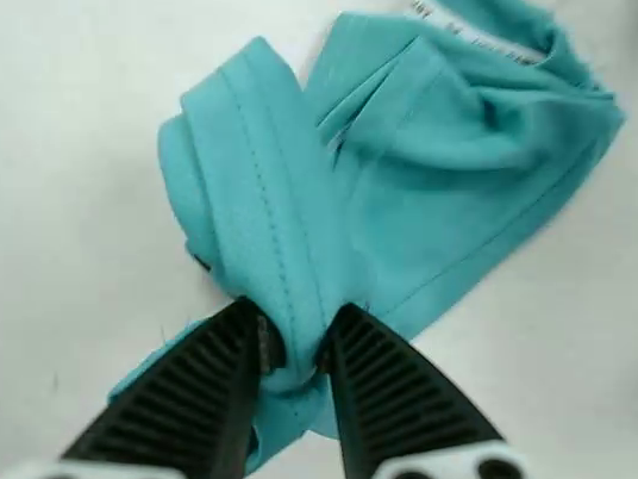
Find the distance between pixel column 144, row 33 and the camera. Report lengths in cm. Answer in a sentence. That's 26.6 cm.
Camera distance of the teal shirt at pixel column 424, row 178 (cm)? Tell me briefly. Roughly 23.1 cm from the viewpoint.
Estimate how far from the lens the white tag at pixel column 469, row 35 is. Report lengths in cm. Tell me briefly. 23.3 cm, roughly.
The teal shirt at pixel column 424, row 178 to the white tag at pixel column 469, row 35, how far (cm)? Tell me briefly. 6.6 cm or so.
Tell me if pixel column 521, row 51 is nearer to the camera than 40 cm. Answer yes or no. yes
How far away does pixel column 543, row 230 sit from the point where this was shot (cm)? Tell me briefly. Estimated at 24.8 cm.
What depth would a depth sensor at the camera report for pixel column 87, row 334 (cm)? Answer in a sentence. I'd say 29.4 cm.
